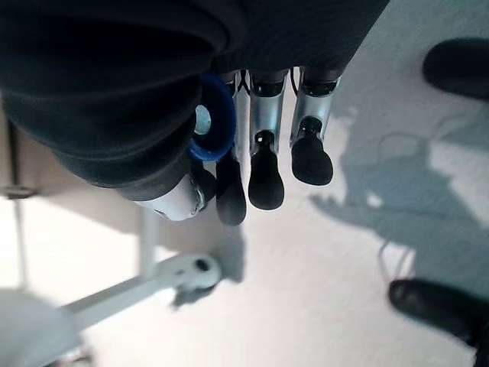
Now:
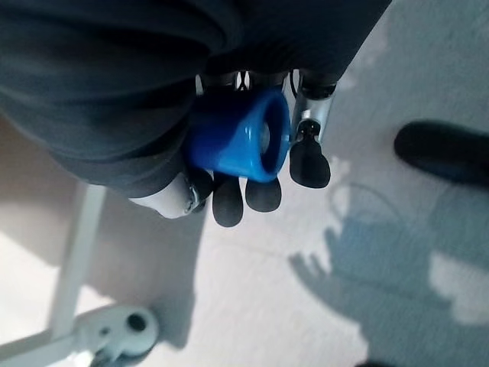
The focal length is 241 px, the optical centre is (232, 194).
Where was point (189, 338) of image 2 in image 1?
[245, 273]
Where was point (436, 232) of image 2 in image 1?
[467, 154]
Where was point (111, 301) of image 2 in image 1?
[179, 252]
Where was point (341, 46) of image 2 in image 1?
on the gripper
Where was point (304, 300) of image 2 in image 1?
[341, 233]
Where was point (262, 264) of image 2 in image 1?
[299, 207]
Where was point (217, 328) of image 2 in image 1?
[267, 263]
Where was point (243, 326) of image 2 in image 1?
[289, 260]
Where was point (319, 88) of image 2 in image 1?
on the gripper
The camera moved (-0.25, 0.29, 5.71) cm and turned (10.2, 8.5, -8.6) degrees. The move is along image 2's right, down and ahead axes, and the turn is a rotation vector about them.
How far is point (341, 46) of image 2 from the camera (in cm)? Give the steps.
Same point in image 1: it moves with the camera, so can't triangulate
Estimated depth ≈ 8.0 cm
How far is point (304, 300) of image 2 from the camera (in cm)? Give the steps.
Same point in image 1: (341, 233)
Lens distortion: small
Without the rotation = (341, 233) rotated by (-10.2, -8.5, 8.6) degrees = (295, 289)
Shift in y = 289 - 300 = -11 px
Pixels from centre = 289 - 194 = 95 px
Depth = (focal length · move down - pixels from centre · move ahead) / shift = (241 · 0.29 - 95 · 5.71) / (-11) = (69.89 - 542.45) / (-11) = -472.56 / (-11) = 43.0 cm
